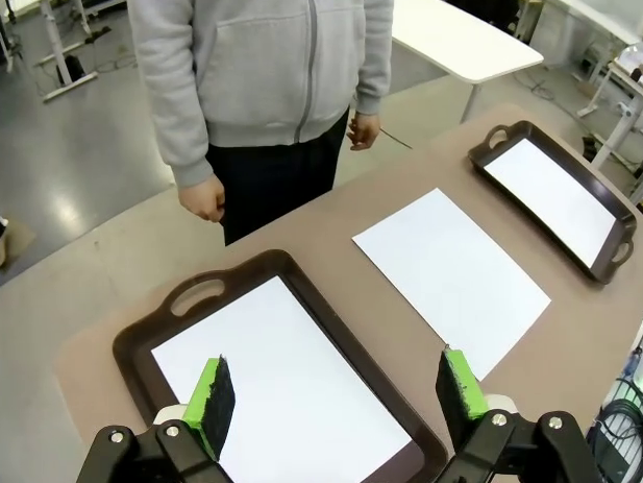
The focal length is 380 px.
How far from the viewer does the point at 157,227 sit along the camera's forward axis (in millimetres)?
1672

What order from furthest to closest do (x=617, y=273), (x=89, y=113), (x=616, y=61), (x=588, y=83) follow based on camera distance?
1. (x=588, y=83)
2. (x=89, y=113)
3. (x=616, y=61)
4. (x=617, y=273)

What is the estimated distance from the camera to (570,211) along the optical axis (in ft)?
2.225

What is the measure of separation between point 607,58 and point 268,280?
4334mm

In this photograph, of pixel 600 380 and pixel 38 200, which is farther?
pixel 38 200

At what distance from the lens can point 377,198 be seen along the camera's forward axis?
2.147ft

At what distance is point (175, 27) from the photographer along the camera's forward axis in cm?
44.2

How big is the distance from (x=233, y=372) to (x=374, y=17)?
644 mm

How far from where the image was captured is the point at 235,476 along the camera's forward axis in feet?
1.270

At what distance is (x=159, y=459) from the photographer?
85 mm

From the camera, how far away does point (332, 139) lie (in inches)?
30.61

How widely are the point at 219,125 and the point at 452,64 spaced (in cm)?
79.3

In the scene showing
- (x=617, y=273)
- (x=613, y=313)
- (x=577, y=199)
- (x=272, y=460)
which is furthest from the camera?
(x=577, y=199)

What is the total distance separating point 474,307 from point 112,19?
4.331 metres

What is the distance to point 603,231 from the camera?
0.656 meters

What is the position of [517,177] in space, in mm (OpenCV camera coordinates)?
(414, -136, 717)

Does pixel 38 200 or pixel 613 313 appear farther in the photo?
pixel 38 200

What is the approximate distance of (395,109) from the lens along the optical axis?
7.571 feet

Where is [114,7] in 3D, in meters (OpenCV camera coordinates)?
(-2.409, -2.726, 3.307)

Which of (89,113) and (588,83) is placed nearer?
(89,113)

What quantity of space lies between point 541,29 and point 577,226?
339.5 centimetres

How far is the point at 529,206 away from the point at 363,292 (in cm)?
40.3

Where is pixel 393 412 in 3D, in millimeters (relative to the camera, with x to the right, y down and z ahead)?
(92, 219, 444)
